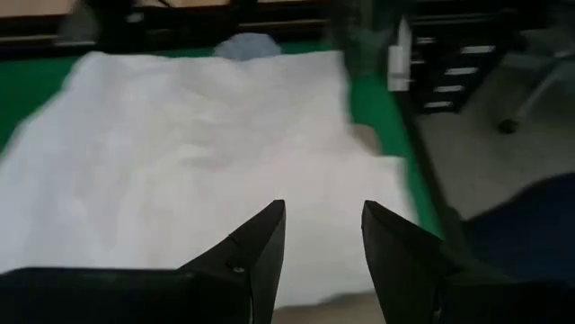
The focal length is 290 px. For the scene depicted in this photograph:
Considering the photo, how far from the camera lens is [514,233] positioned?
394 millimetres

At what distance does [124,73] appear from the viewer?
24.1cm

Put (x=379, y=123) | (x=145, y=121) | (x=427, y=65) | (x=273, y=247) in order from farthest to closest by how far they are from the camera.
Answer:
(x=427, y=65), (x=379, y=123), (x=145, y=121), (x=273, y=247)

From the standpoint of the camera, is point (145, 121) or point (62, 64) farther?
point (62, 64)

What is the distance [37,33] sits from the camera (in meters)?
0.413

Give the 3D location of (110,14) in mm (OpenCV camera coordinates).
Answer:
(-234, -196, 376)

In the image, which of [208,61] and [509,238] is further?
[509,238]

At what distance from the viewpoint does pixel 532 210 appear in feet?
1.354

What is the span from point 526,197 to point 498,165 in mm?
963

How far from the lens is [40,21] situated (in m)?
0.425

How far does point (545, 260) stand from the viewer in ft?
1.180

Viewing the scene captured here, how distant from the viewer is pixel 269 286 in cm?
7.9

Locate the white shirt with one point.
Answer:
(180, 154)

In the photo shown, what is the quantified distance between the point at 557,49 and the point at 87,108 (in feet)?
5.753

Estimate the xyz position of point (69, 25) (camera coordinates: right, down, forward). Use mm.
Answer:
(-315, -200, 411)

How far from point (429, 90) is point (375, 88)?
20.3 cm

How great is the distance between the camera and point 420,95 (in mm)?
535

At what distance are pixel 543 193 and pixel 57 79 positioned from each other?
709mm
